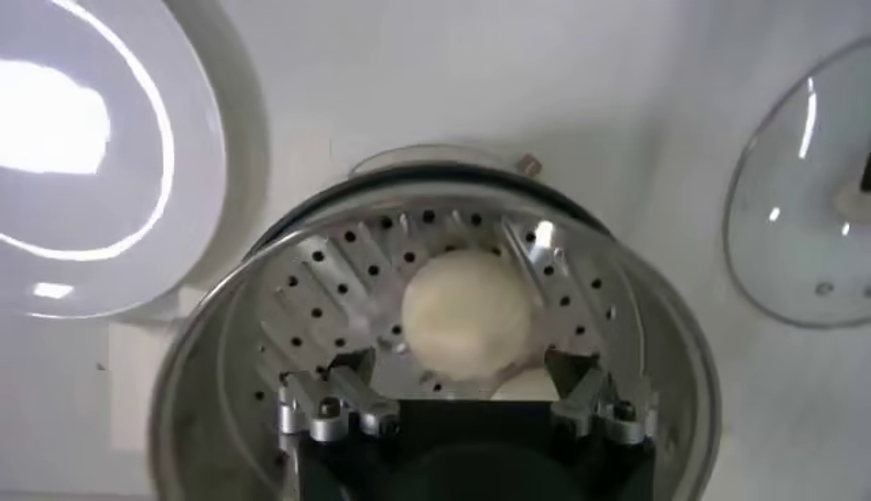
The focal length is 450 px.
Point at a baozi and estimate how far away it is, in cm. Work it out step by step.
Pixel: (466, 316)
Opposite edges: (466, 249), (466, 380)
Apparent span = 380 - 249 = 131 px
Real span ≈ 7.6 cm
Depth = focal length × real span / apparent span = 450 × 7.6 / 131 = 26.1 cm
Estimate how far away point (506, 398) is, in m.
0.299
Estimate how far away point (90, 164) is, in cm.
37.0
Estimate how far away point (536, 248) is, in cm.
27.3
